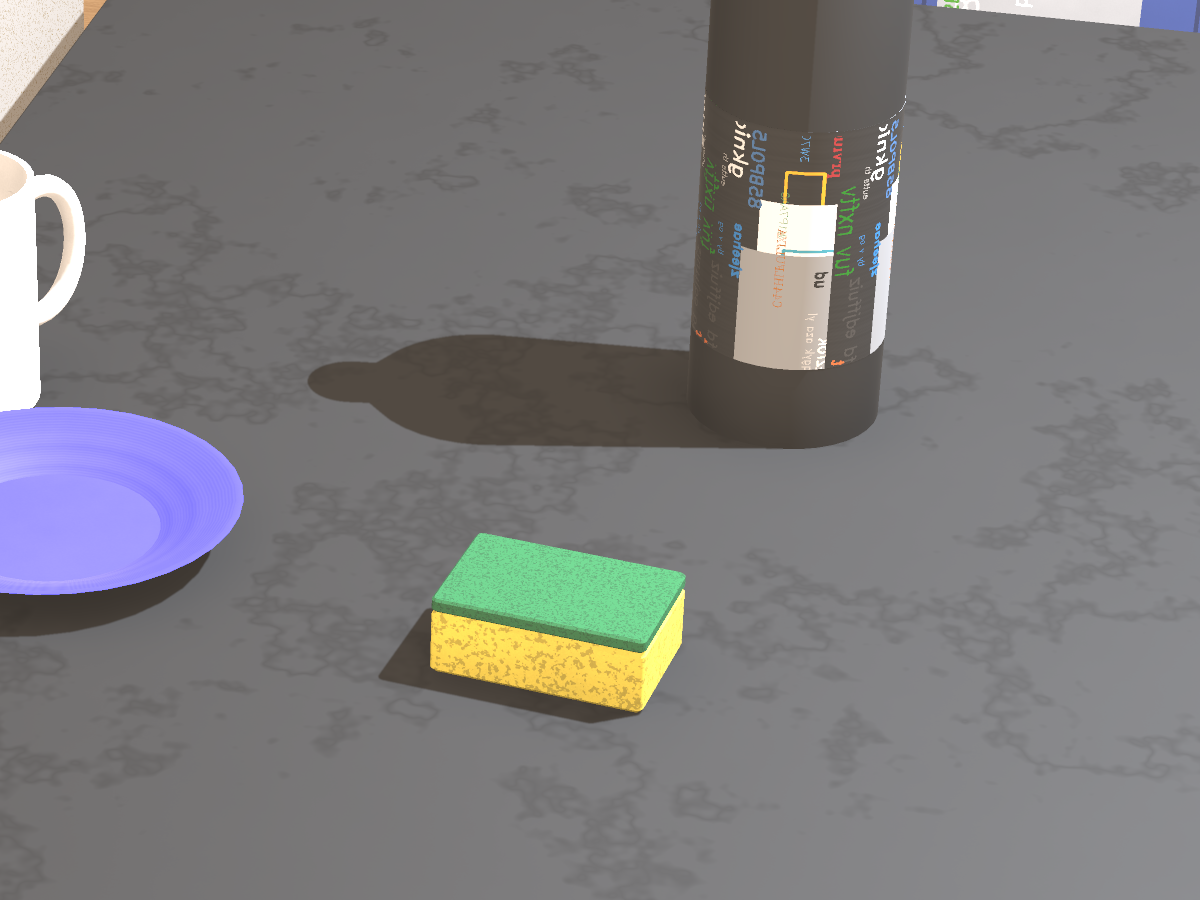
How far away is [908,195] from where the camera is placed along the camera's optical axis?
1.97m

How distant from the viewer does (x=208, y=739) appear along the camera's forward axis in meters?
1.50

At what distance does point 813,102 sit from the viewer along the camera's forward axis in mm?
1648

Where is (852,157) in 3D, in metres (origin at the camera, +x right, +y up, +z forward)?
(0.109, 0.126, 1.666)

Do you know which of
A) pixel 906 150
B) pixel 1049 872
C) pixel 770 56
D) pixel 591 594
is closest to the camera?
pixel 1049 872

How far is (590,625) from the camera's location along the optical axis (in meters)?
1.52

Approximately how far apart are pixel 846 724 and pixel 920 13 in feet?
2.47

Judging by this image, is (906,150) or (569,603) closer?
(569,603)

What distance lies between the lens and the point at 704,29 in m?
2.15

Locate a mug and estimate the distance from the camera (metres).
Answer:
(22, 275), 1.696 metres

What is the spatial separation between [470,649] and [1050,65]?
0.72 m

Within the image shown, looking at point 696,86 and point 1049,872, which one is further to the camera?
point 696,86

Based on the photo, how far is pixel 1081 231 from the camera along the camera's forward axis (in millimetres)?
1944

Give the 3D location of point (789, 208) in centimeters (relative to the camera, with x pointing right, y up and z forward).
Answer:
(8.2, 10.5, 167.3)

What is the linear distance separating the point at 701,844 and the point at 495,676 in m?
0.13

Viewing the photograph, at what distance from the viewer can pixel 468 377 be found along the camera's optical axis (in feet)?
5.83

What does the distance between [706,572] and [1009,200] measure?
42.0 centimetres

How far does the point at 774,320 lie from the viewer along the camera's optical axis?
5.576 ft
